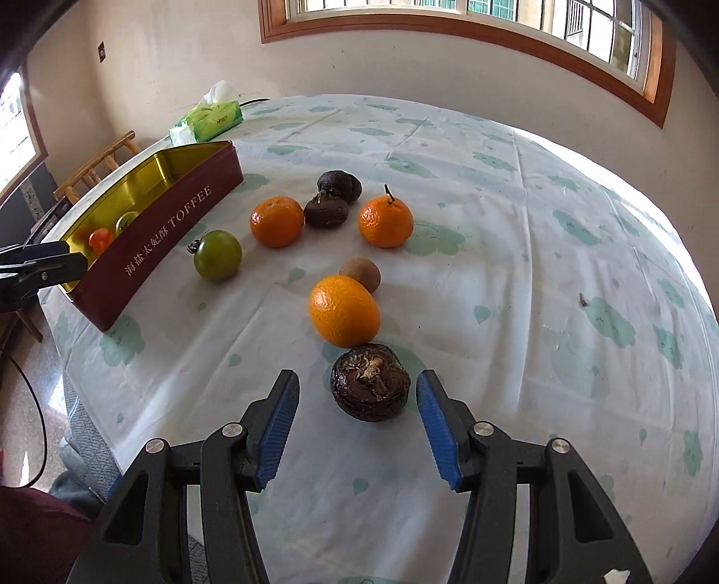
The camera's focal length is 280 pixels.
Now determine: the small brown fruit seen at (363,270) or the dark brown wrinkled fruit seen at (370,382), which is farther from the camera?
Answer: The small brown fruit is farther.
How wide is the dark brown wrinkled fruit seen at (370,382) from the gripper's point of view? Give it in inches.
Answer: roughly 1.4 inches
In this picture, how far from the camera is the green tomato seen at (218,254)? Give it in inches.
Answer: Approximately 6.6 inches.
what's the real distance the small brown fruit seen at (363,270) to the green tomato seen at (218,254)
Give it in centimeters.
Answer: Looks like 9.8 centimeters.
